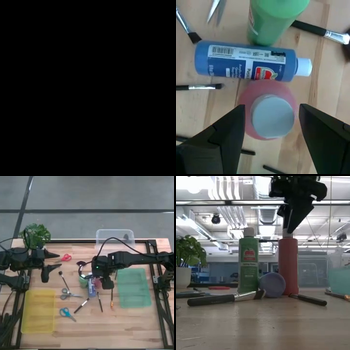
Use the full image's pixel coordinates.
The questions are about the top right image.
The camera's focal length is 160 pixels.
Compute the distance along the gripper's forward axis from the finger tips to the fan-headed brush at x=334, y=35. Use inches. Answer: 7.1in.
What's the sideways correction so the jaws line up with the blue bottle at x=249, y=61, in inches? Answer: Left by 1.0in.
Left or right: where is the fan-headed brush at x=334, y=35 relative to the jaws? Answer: Right.
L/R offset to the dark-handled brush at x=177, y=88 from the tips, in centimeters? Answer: Left by 13.8cm.
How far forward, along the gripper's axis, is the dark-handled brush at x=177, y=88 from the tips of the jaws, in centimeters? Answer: 12.9cm.
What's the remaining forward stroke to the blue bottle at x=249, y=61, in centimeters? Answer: 10.8cm.
